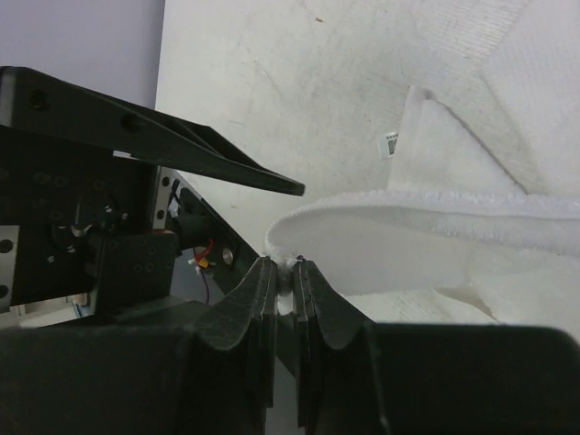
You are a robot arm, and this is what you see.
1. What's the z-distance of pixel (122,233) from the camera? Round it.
approximately 19 centimeters
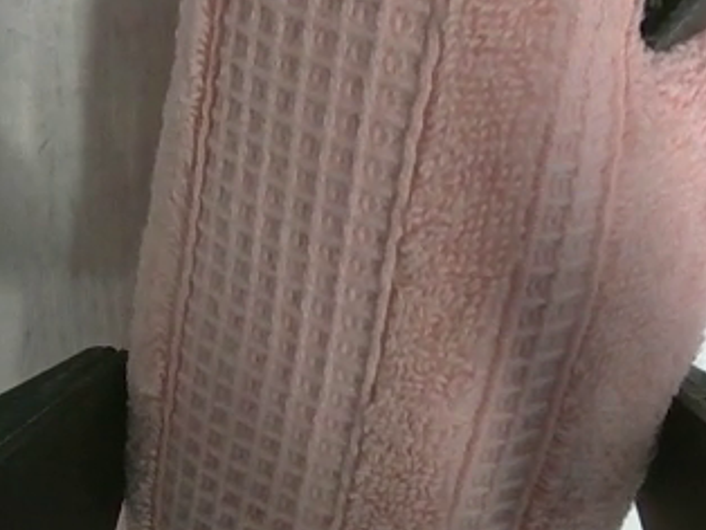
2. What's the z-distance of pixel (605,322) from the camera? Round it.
approximately 10 centimeters
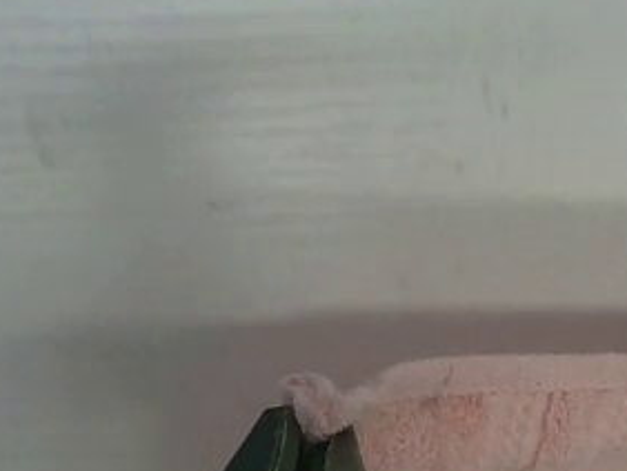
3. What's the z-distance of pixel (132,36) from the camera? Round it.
approximately 20 centimeters
